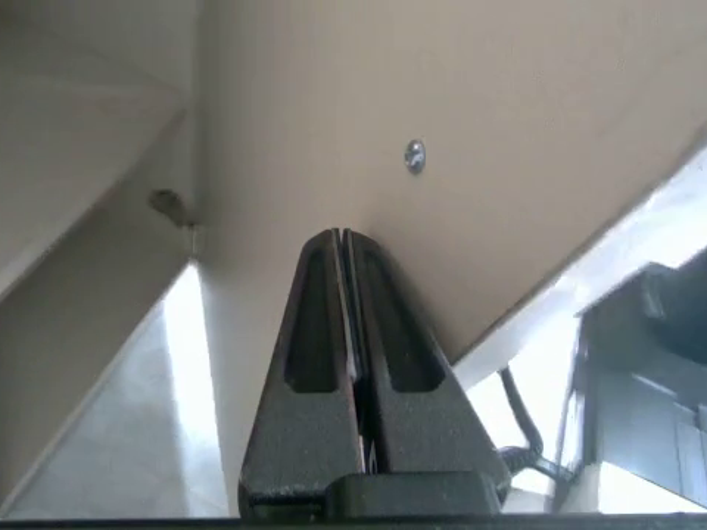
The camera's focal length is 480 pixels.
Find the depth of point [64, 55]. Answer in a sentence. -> I'd say 41.0 cm.
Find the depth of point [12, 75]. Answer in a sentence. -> I'd say 37.9 cm.
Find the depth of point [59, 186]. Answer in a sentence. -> I'd say 34.5 cm.
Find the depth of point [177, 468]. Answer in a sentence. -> I'd say 67.1 cm.
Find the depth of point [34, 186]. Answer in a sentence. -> I'd say 33.7 cm.
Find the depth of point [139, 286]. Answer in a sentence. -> I'd say 56.5 cm.
